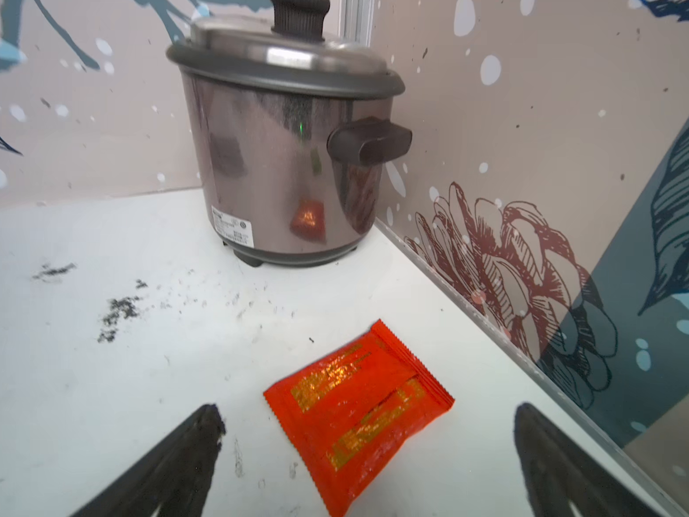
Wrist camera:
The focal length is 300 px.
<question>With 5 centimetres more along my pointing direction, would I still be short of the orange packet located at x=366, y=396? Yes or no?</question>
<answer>yes</answer>
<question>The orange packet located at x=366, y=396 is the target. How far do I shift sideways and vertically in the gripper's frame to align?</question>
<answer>left 0.1 centimetres / down 8.7 centimetres</answer>
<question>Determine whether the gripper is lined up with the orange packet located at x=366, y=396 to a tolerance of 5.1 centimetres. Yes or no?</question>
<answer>no</answer>
